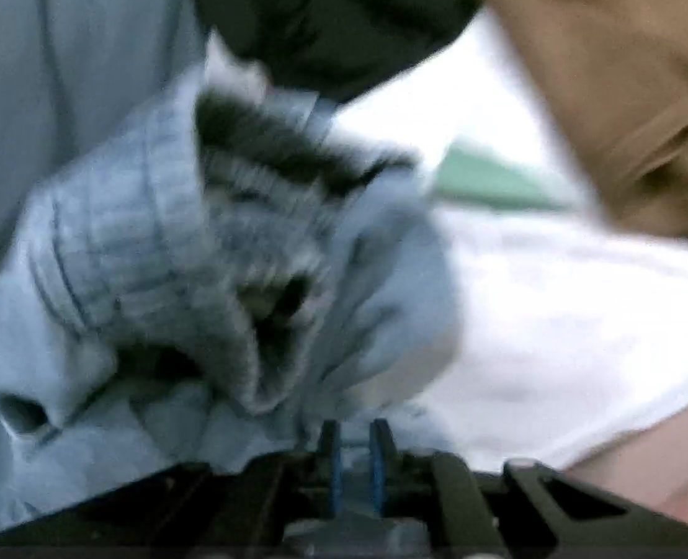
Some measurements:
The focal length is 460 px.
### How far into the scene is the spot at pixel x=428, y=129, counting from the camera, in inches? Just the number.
11.6

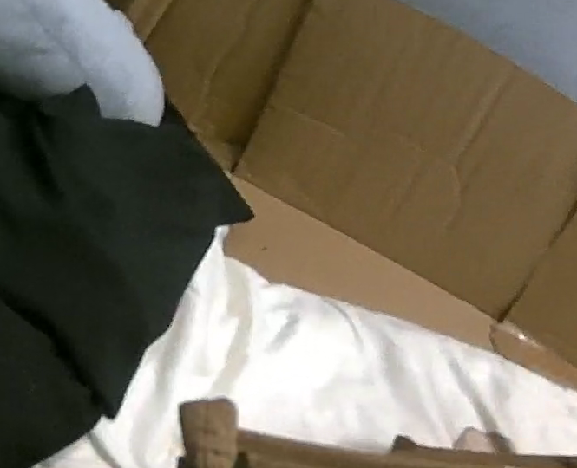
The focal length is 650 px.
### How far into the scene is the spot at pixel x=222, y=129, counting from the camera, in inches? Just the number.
22.8

